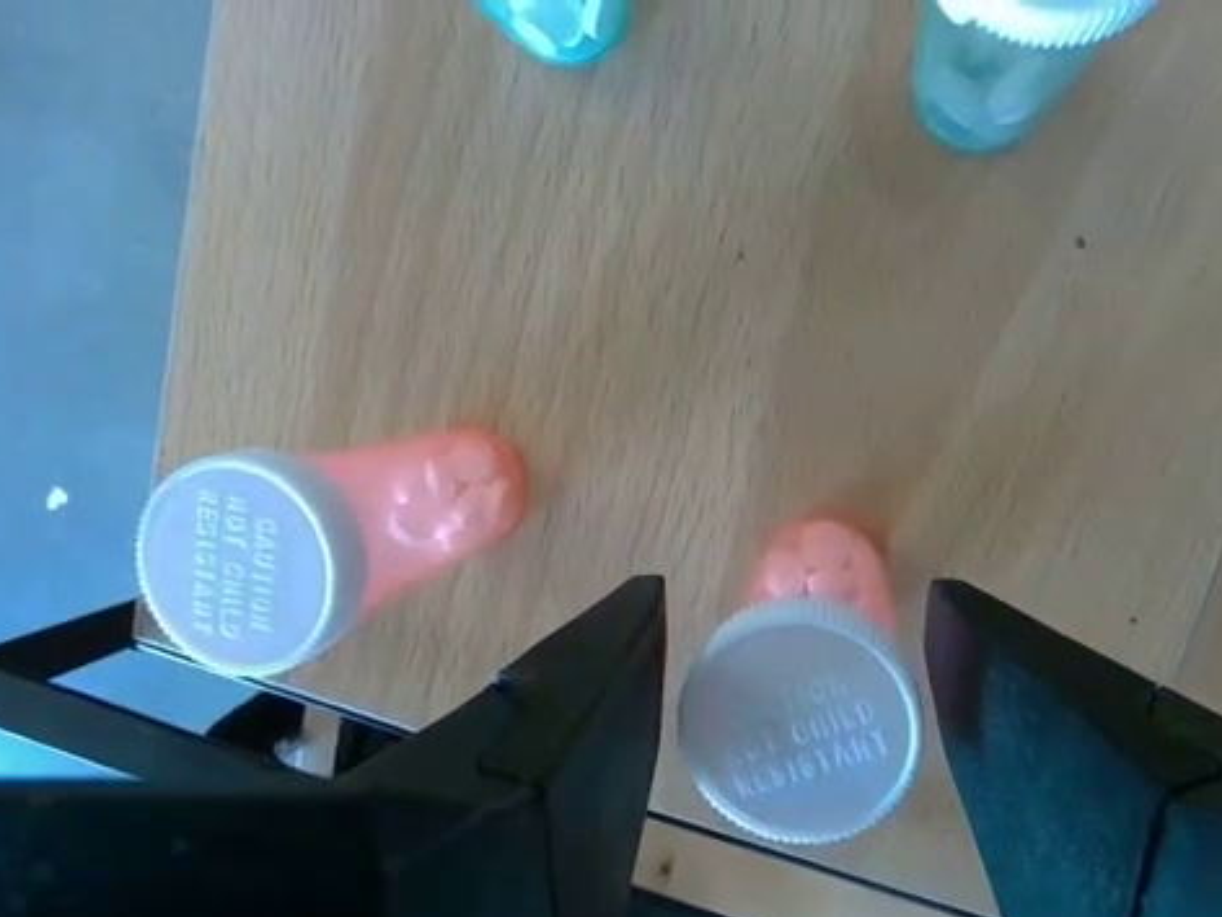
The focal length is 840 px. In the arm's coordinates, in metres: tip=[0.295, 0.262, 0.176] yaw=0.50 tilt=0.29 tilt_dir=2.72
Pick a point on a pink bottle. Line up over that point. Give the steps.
Pink bottle: pixel (291, 540)
Spot straight below the gripper: (812, 619)
Error right in the image ≈ -0.058 m
Error up in the image ≈ 0.013 m
Image right, in the arm's axes = (cos(yaw), sin(yaw)) = (cos(0.50), sin(0.50)) = (0.878, 0.479)
Image up, in the arm's axes = (-sin(yaw), cos(yaw)) = (-0.479, 0.878)
Move = error right * image right + error up * image up = -0.058 * (0.878, 0.479) + 0.013 * (-0.479, 0.878) = (-0.057, -0.016) m
Target = tip + move = (0.295, 0.262) + (-0.057, -0.016) = (0.238, 0.246) m
Distance to move = sqrt((-0.057)^2 + (-0.016)^2) = 0.059 m
Lined up already (within 0.02 m)? 0.059 >= 0.02, so no
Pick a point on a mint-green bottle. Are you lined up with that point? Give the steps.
Mint-green bottle: pixel (992, 107)
Spot straight below the gripper: (812, 619)
Error right in the image ≈ 0.023 m
Error up in the image ≈ 0.069 m
Image right, in the arm's axes = (cos(yaw), sin(yaw)) = (cos(0.50), sin(0.50)) = (0.878, 0.479)
Image up, in the arm's axes = (-sin(yaw), cos(yaw)) = (-0.479, 0.878)
Move = error right * image right + error up * image up = 0.023 * (0.878, 0.479) + 0.069 * (-0.479, 0.878) = (-0.013, 0.072) m
Target = tip + move = (0.295, 0.262) + (-0.013, 0.072) = (0.282, 0.334) m
Distance to move = sqrt((-0.013)^2 + 0.072^2) = 0.073 m
Lined up (within 0.02 m)? 0.073 >= 0.02, so no
